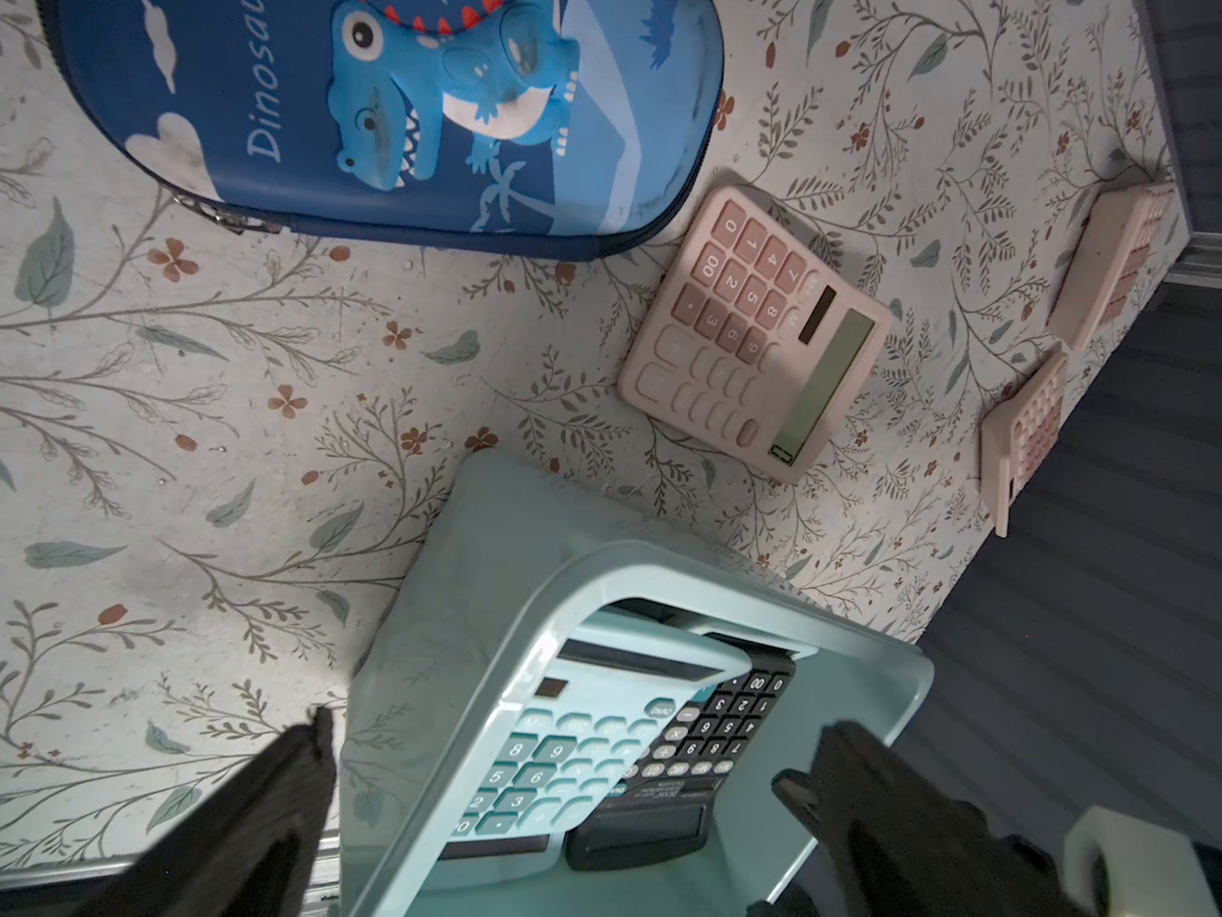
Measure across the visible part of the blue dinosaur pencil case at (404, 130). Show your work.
Physical span: about 21.6 cm
Edge pixels: (101, 130), (709, 130)
Span in pixels = 709 - 101 = 608 px
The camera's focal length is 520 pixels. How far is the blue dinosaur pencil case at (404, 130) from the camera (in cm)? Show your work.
Distance = focal length * physical span / span in pixels = 520 * 21.6 / 608 = 18.5 cm
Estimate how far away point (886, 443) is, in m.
0.445
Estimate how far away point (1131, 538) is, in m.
0.580
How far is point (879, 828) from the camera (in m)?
0.077
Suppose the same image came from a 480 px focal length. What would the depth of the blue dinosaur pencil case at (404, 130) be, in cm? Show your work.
Distance = focal length * physical span / span in pixels = 480 * 21.6 / 608 = 17.1 cm
